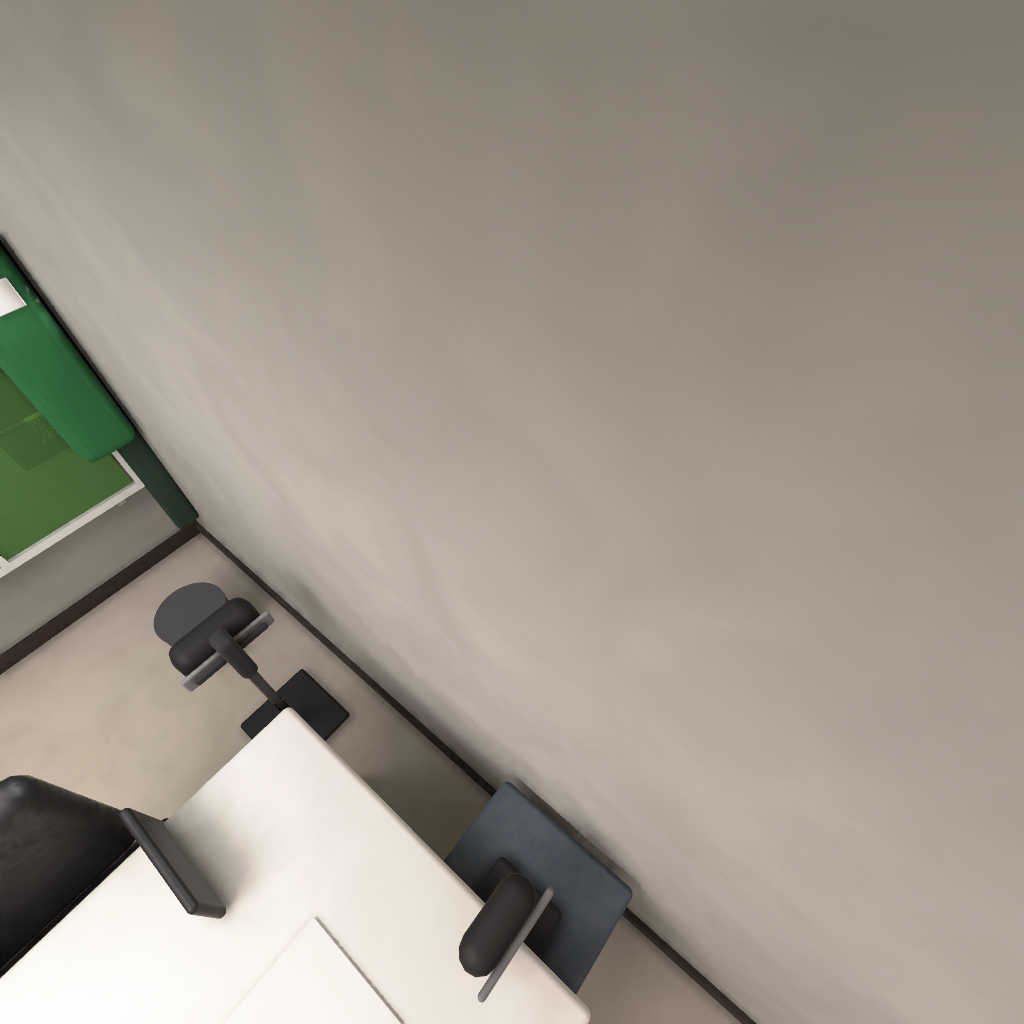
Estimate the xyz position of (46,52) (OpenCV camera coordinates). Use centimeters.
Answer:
(-67.1, -66.2, 82.5)

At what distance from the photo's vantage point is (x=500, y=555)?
2.955 ft

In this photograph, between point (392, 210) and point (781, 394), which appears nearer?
point (781, 394)

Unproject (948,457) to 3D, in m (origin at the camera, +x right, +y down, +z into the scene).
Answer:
(0.279, -0.035, 0.366)

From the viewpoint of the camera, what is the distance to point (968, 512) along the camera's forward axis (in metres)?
0.380

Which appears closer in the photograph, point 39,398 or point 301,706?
point 39,398

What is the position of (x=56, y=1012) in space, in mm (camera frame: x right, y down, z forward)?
(-1134, 1246, 1425)

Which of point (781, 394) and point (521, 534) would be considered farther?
point (521, 534)

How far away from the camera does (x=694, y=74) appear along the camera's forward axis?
0.324 metres

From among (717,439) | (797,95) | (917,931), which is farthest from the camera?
(917,931)

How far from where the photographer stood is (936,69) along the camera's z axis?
26.2 centimetres

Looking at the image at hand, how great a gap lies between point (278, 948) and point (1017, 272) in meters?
1.949

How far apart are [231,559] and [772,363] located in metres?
3.297

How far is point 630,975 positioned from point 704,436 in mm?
2369

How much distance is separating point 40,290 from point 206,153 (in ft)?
5.922

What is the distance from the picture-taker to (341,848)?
1.635m

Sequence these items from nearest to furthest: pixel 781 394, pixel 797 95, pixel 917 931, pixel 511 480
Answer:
1. pixel 797 95
2. pixel 781 394
3. pixel 511 480
4. pixel 917 931

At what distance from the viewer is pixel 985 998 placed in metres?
0.785

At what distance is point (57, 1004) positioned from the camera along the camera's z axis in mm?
1434

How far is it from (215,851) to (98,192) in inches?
65.51

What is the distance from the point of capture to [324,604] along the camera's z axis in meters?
2.257

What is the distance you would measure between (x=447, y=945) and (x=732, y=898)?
75.5 centimetres

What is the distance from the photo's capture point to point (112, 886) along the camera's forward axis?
1587mm
